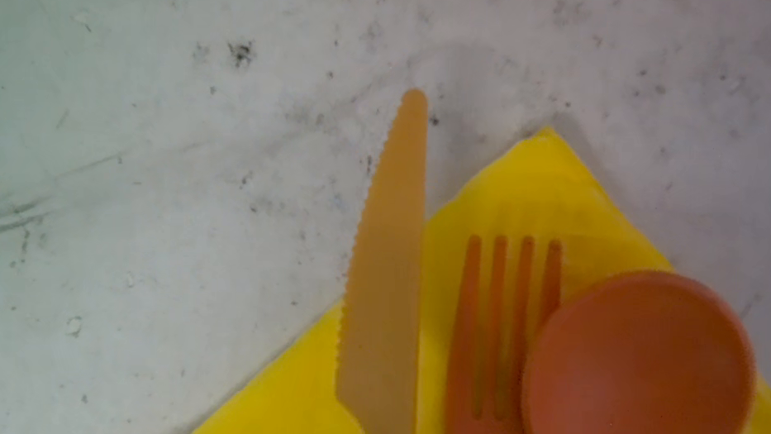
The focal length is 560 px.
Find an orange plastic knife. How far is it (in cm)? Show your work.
Position in the image: (384, 314)
Edge pixels: (343, 405), (415, 408)
Size in pixels = sqrt((415 - 343)^2 + (408 - 405)^2) = 72 px
Actual size: about 1.3 cm
Distance = focal length * actual size / size in pixels = 560 * 1.3 / 72 = 10.1 cm
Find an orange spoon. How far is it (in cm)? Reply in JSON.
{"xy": [636, 380], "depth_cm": 10.3}
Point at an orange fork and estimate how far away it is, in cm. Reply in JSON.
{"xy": [496, 380], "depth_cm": 11.3}
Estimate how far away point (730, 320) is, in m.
0.097
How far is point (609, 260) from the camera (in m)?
0.112
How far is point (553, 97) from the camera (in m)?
0.120
